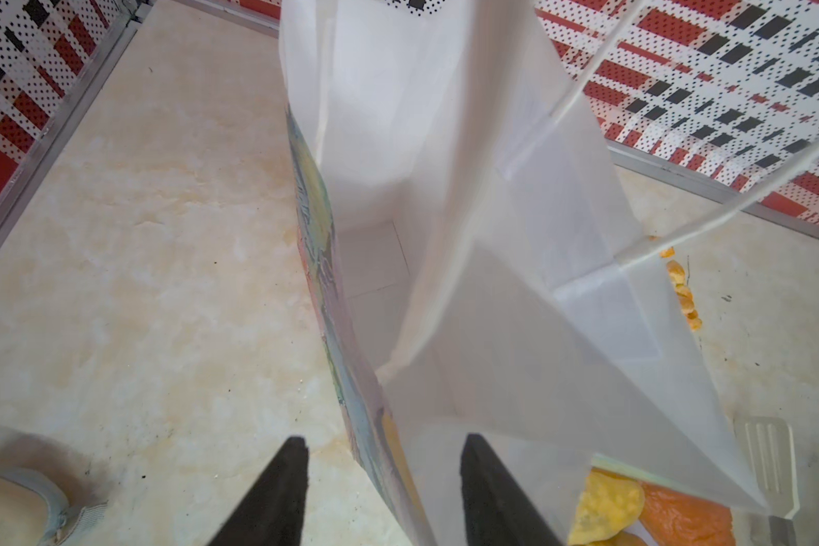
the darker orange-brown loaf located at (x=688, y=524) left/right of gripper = right
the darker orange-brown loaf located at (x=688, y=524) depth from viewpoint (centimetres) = 32.4
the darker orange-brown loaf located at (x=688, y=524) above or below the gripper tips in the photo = below
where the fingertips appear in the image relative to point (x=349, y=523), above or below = above
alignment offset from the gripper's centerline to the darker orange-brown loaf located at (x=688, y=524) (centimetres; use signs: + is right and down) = [28.5, 26.4]
